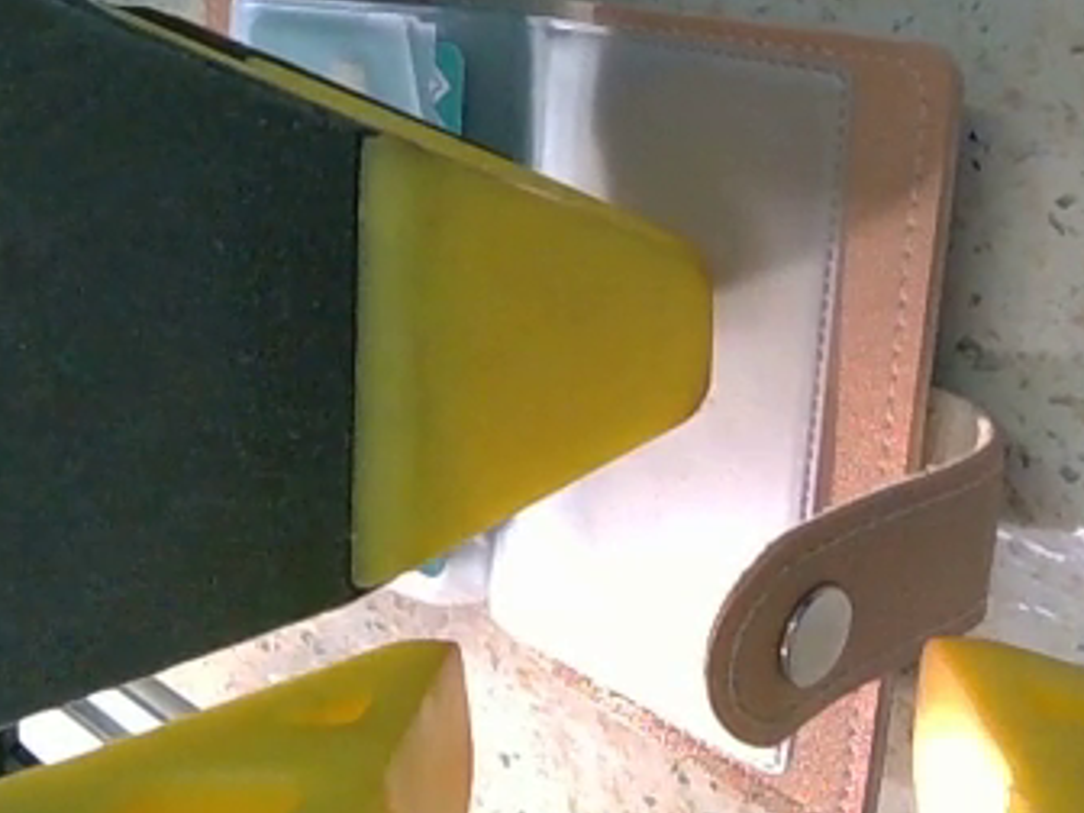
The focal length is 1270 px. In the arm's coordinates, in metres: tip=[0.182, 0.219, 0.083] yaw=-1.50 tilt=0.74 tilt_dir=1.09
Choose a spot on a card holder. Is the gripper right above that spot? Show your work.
Card holder: at (885, 495)
Going straight down, the gripper lands at: (1009, 508)
Error right in the picture: about -0.007 m
Error up in the picture: about 0.005 m
Picture right, in the arm's axes = (cos(yaw), sin(yaw)) = (cos(-1.50), sin(-1.50)) = (0.071, -0.997)
Picture up, in the arm's axes = (-sin(yaw), cos(yaw)) = (0.997, 0.071)
Move = error right * picture right + error up * picture up = -0.007 * (0.071, -0.997) + 0.005 * (0.997, 0.071) = (0.004, 0.007) m
New position = tip + move = (0.182, 0.219) + (0.004, 0.007) = (0.186, 0.226) m
Distance to move = sqrt(0.004^2 + 0.007^2) = 0.008 m
Lined up (within 0.02 m)? 0.008 < 0.02, so yes
